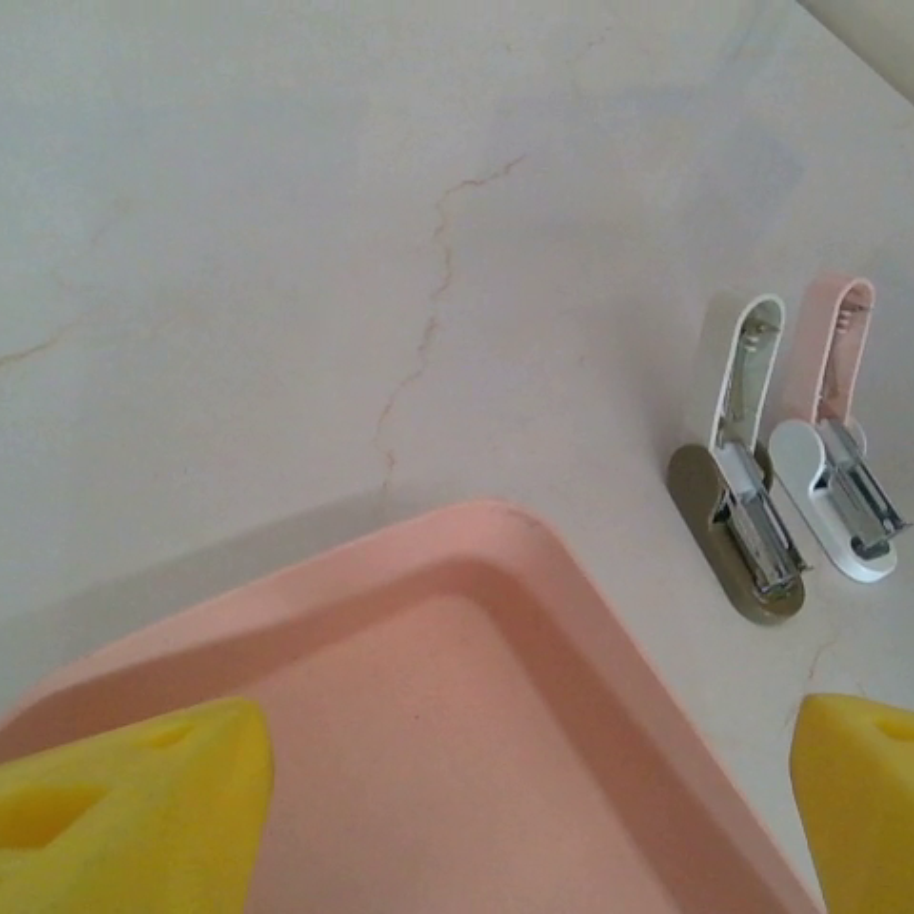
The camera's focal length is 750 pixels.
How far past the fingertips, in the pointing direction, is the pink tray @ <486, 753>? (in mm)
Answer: 75 mm.
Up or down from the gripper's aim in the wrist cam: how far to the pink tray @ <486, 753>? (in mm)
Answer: Down: 84 mm.
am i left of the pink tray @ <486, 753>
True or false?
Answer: False.
